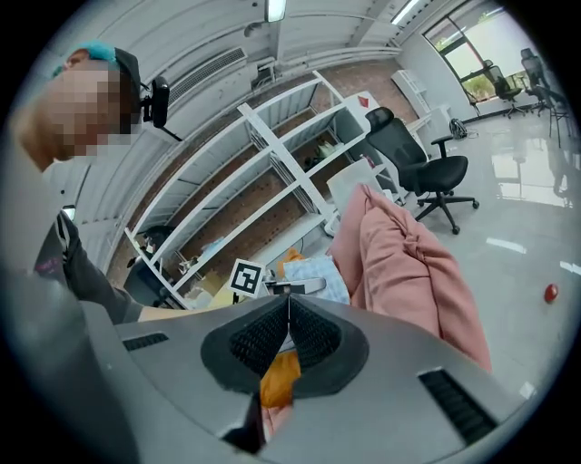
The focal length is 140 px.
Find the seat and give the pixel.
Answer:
(439, 175)

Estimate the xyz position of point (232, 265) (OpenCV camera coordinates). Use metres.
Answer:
(-0.903, 0.561, 2.006)

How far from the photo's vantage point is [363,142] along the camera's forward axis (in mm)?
1422

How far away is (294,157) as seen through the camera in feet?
5.962

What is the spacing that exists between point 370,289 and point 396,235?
107 mm

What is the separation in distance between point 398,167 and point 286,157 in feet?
3.439

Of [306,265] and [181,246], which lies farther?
[181,246]

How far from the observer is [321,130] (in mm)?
1755

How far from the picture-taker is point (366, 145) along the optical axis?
4.639ft

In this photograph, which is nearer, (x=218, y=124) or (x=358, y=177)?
(x=358, y=177)

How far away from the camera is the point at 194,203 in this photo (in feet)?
5.748

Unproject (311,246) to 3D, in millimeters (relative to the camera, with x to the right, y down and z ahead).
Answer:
(296, 241, 1924)

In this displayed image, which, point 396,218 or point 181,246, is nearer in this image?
point 396,218

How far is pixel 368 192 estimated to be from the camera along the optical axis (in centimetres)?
37.0

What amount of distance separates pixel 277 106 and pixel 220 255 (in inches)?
84.51

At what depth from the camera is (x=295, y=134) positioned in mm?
1204

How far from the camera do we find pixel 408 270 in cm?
14.5

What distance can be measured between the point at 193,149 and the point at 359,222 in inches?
93.31
